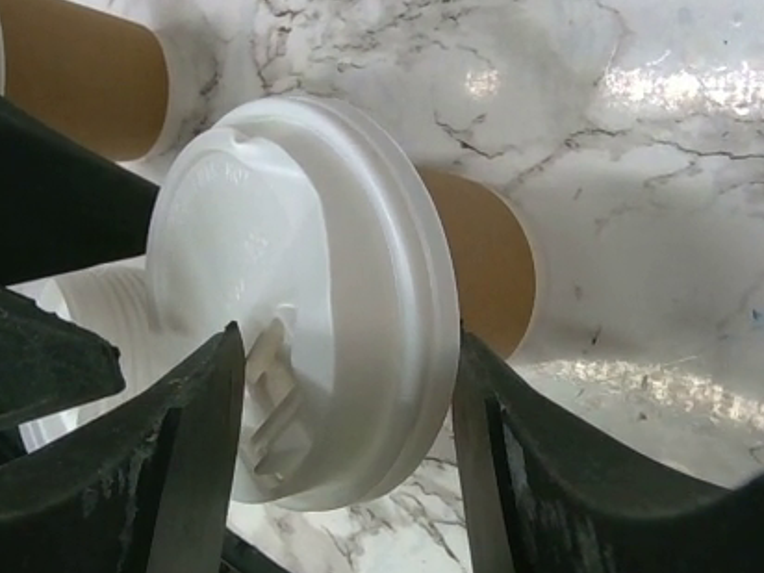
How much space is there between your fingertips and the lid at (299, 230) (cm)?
about 2.6 cm
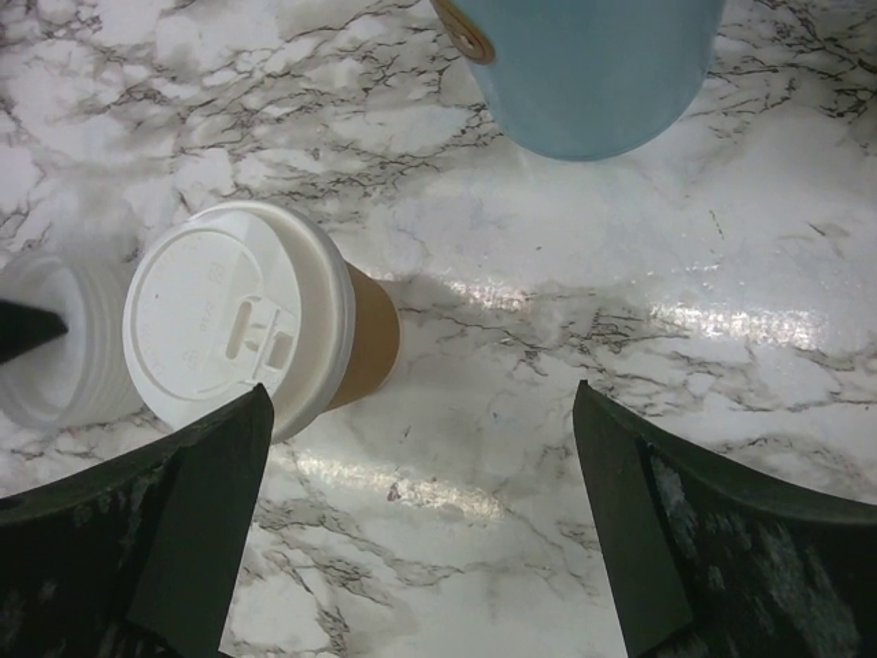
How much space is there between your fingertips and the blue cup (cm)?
about 12.4 cm
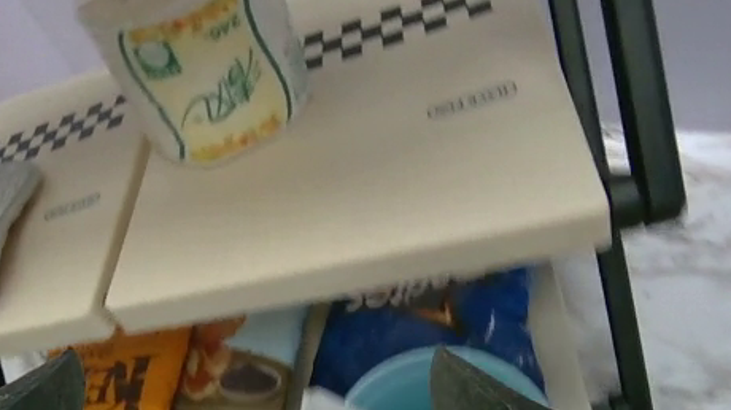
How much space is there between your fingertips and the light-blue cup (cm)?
about 19.8 cm
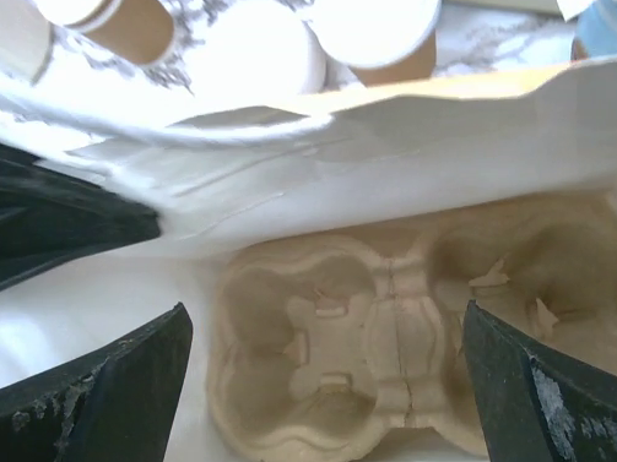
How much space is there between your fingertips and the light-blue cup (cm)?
about 20.4 cm
